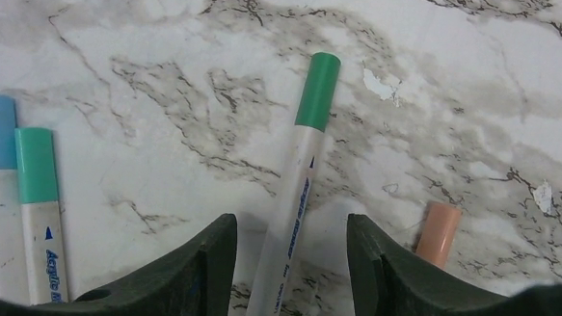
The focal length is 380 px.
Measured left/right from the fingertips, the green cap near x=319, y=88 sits 1.2cm to the right.
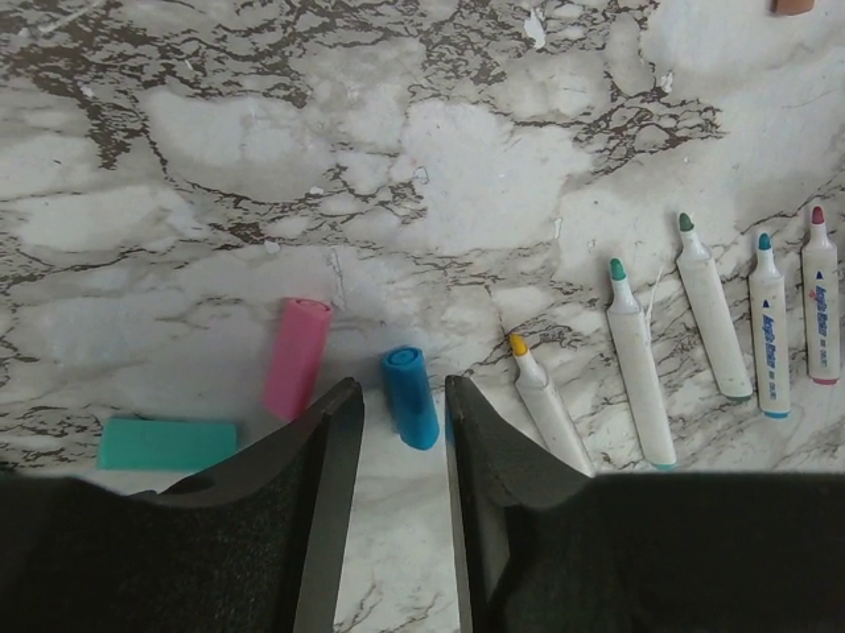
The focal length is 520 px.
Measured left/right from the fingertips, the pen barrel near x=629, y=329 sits 8.0cm to the right.
